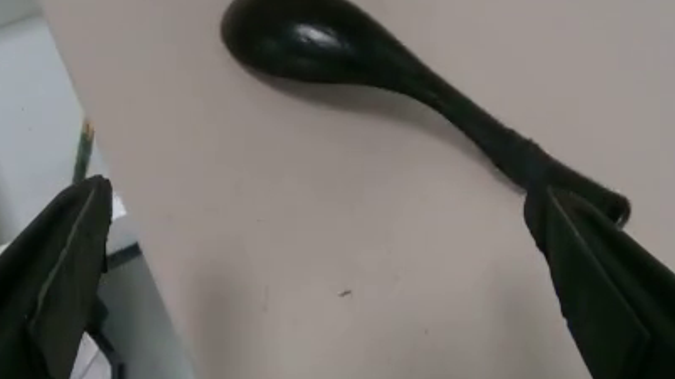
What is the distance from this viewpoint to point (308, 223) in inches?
9.03

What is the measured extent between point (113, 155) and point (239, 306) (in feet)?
0.260

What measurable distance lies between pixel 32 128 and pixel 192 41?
1.544 ft

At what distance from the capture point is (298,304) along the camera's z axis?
220mm

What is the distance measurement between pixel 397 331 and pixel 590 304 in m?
0.131

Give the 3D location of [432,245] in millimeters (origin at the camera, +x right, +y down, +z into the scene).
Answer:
(40, 24, 242)

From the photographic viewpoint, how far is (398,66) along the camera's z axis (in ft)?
0.739

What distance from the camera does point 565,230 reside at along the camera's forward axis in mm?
114

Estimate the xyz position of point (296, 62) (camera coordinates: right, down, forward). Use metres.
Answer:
(-0.017, -0.052, 0.227)

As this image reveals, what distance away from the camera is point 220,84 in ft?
0.769

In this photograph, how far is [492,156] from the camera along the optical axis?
234mm

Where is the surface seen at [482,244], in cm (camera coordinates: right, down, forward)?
(6.3, 2.4, 24.9)

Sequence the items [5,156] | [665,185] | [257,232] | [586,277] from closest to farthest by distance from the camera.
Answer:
[586,277] → [257,232] → [665,185] → [5,156]

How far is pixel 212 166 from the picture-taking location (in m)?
0.225

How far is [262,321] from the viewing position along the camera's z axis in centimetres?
21.5

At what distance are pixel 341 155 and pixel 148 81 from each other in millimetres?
88

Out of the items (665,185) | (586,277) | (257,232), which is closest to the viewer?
(586,277)

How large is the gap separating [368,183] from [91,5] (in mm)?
140

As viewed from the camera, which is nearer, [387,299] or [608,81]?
[387,299]

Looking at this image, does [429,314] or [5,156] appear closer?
[429,314]

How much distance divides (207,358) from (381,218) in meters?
0.092

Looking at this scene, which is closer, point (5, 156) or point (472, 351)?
point (472, 351)

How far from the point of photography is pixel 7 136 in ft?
1.964
